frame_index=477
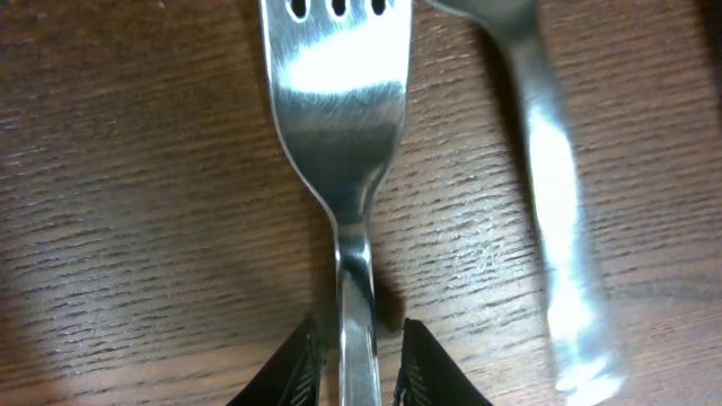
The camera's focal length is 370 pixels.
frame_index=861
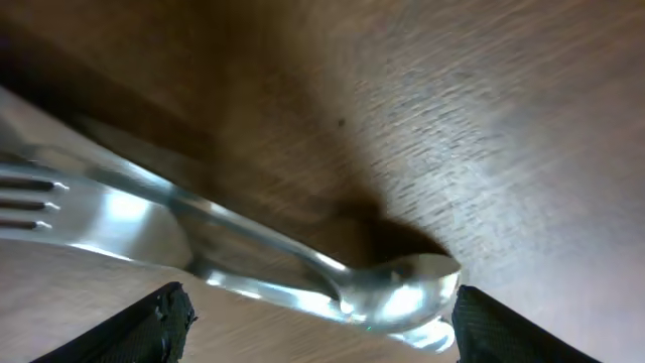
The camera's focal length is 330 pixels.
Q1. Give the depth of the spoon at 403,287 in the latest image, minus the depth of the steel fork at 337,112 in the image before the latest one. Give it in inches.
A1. 1.9

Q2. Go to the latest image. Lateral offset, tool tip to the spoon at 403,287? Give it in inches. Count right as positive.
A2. +1.2

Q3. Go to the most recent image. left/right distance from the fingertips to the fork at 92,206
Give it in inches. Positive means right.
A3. -2.3

